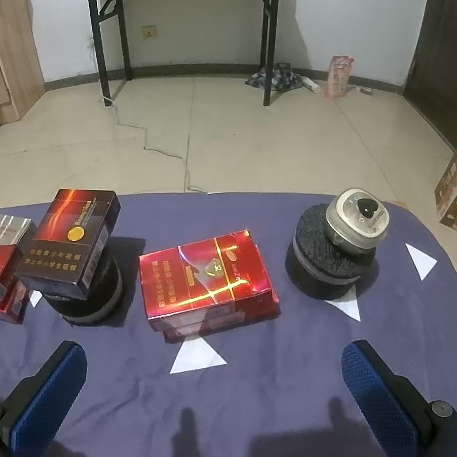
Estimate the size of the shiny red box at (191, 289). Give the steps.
Physical span: about 9.4 cm
Endpoints: (143, 301), (266, 271)
Span in pixels = sqrt((266 - 143)^2 + (301 - 271)^2) = 127 px
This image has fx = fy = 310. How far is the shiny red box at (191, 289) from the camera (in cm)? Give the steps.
Depth = focal length * physical span / span in pixels = 310 * 9.4 / 127 = 22.9 cm
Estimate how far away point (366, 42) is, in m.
1.578
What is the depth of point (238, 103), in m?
1.549
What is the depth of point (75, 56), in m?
1.629
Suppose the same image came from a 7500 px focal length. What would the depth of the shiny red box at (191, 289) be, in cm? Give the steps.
Depth = focal length * physical span / span in pixels = 7500 * 9.4 / 127 = 555.1 cm
